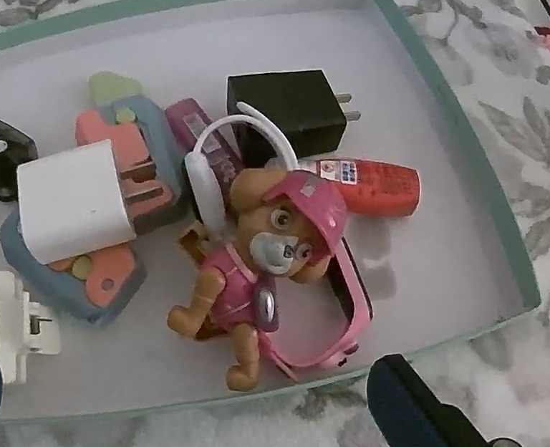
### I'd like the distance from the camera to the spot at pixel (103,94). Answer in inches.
approx. 8.7 inches

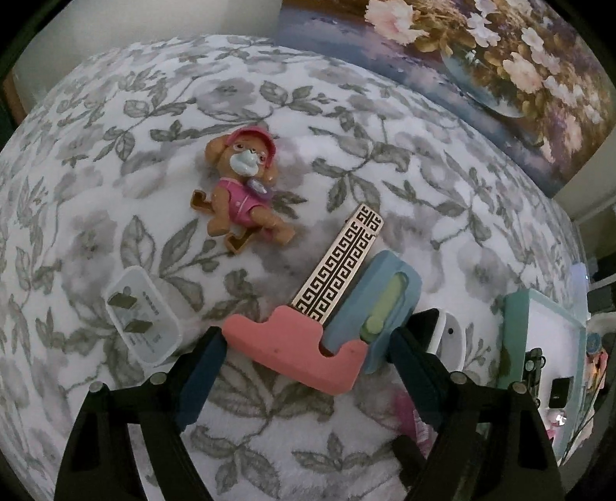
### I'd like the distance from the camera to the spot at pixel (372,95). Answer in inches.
approx. 9.1 inches

